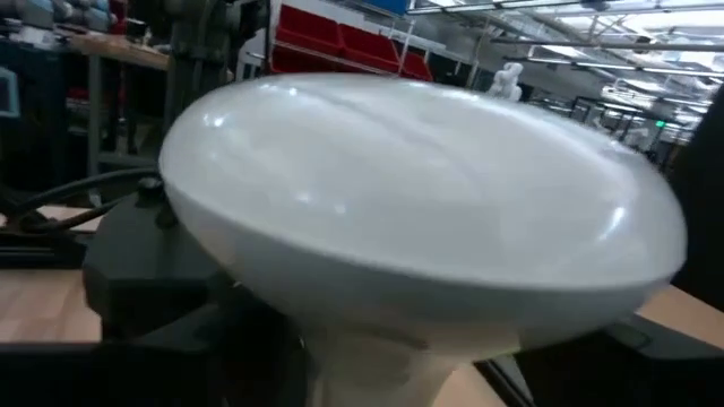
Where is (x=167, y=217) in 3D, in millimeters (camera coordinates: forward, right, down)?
(192, -104, 7)

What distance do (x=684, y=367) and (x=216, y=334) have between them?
0.07 m

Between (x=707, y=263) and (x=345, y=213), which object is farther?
(x=707, y=263)

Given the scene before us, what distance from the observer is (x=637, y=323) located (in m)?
0.07

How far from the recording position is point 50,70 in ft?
5.63

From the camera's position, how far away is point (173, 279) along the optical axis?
0.17 m

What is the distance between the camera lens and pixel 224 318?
0.07 meters

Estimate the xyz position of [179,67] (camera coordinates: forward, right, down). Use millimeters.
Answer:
(289, -148, -110)

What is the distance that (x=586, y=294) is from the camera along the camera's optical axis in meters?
0.06

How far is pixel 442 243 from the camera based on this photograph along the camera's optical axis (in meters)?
0.06

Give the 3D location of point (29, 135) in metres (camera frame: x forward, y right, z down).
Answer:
(1.765, -1.629, -0.340)

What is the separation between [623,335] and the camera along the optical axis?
62mm

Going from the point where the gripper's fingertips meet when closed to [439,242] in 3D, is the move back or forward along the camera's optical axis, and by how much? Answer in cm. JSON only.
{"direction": "back", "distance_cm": 5.1}

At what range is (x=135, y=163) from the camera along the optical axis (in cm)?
225.6

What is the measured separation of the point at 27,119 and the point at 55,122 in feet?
0.33

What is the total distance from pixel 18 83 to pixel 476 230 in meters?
2.35

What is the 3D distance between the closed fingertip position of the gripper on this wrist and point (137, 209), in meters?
0.16

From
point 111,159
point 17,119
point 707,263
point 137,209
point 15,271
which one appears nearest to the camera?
point 137,209

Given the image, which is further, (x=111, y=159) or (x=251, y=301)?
(x=111, y=159)

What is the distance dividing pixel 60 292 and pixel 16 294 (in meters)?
0.04

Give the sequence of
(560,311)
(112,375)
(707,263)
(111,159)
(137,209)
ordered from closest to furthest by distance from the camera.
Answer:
(112,375) < (560,311) < (137,209) < (707,263) < (111,159)

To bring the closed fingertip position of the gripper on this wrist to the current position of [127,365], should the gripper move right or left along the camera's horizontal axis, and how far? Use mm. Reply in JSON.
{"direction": "left", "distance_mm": 35}

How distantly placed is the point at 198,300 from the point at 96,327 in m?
0.33

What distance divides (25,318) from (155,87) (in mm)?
2302

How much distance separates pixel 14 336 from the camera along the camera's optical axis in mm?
370

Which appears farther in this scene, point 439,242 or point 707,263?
point 707,263

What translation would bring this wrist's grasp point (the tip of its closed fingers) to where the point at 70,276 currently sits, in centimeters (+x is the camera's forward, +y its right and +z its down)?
(35.6, -38.8, 7.3)
